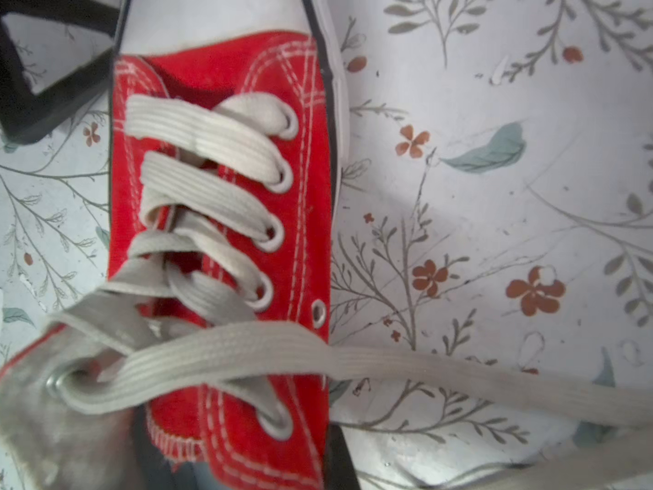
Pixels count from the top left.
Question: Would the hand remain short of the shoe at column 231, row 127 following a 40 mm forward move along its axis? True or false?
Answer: false

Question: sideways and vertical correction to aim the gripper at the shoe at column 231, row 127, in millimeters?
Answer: 24 mm to the left and 83 mm up

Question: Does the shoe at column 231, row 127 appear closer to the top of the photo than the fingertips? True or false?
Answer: true

